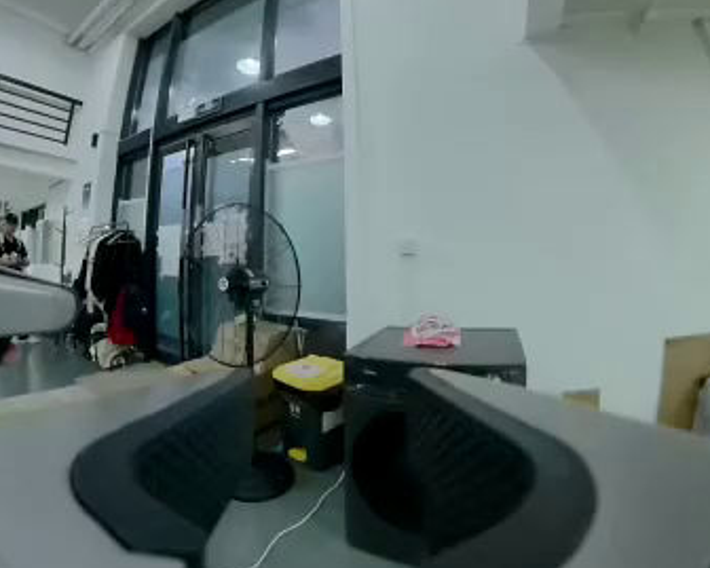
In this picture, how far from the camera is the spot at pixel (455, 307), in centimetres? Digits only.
173.2
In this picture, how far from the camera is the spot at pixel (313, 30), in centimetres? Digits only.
233.1
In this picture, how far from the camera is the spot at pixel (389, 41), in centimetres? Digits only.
169.4
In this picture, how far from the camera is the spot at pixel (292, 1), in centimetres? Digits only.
239.4
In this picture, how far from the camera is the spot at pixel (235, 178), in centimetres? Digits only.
266.5
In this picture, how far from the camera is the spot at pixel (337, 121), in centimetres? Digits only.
224.0
